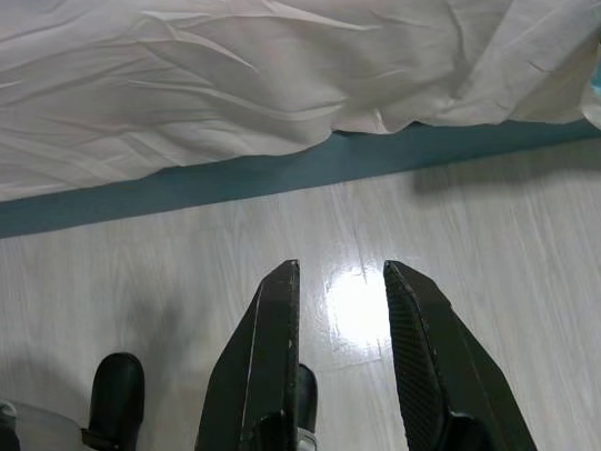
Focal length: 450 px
How far is the spot at x=222, y=42 from me, looking through this camera? 31.1cm
Say the depth of the spot at x=337, y=433. 63.6cm
From this vantage point, how far off is the wooden floor at x=506, y=267? 68.4cm
Please report the distance between the lens and the spot at x=296, y=214. 69.5cm
Camera-to-spot at x=173, y=314 range? 66.3cm
